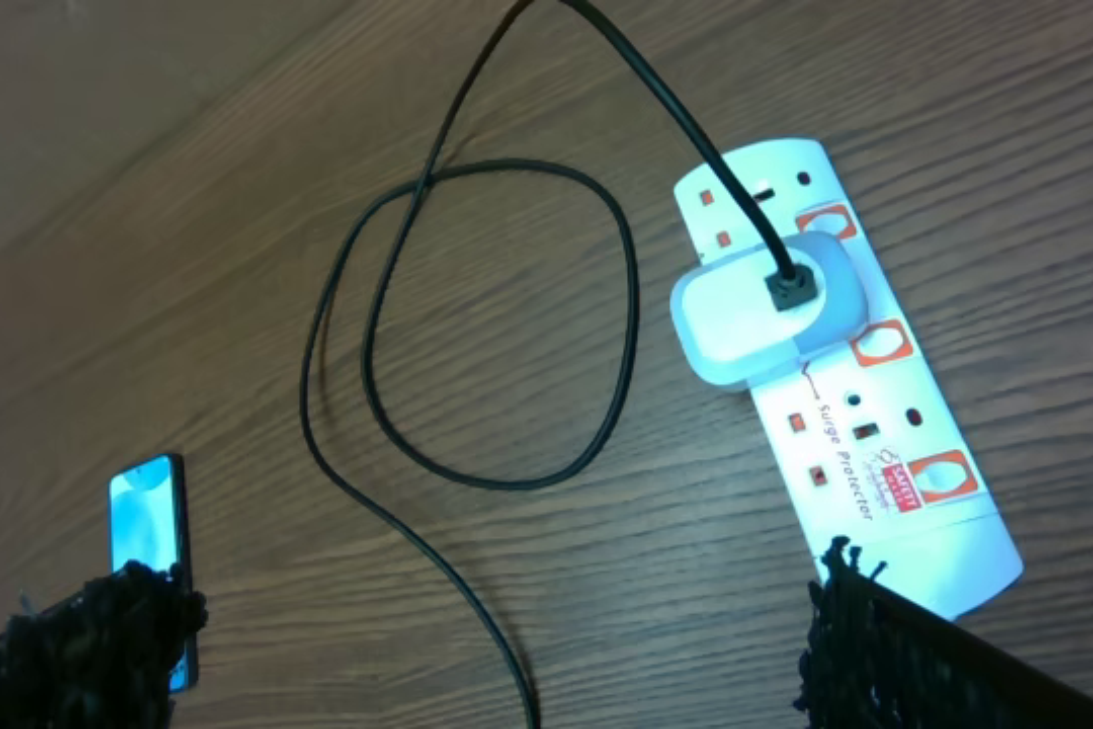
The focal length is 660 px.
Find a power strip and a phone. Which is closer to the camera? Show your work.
Power strip: pixel (879, 468), depth ≈ 24.7 cm
Phone: pixel (146, 489), depth ≈ 47.5 cm
Comparison: 24.7 < 47.5
Answer: power strip
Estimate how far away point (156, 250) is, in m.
0.542
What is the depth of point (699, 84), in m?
0.340
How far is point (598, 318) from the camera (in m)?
0.344
